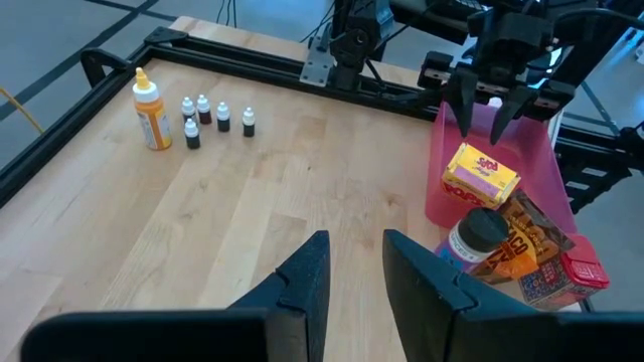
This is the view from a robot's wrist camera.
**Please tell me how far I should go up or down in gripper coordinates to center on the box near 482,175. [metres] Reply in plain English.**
For the arm to point straight at the box near 482,175, its up/down shift in the end effector's frame is 0.064 metres down.

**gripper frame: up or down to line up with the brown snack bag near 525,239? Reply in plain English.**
In the gripper's own frame, the vertical direction toward the brown snack bag near 525,239 is down.

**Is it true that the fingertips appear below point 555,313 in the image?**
No.

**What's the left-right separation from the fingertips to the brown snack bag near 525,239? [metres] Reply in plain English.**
The lateral offset of the brown snack bag near 525,239 from the gripper fingertips is 0.212 metres right.

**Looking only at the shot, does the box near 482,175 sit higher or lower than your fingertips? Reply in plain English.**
The box near 482,175 is higher in the shot.

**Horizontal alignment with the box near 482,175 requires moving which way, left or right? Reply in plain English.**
With respect to the fingers, the box near 482,175 is located on the right.

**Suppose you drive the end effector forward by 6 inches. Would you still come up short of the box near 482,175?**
yes

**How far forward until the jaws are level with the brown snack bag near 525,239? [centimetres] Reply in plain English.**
The approach depth from the fingertips to the brown snack bag near 525,239 is about 22.0 centimetres.

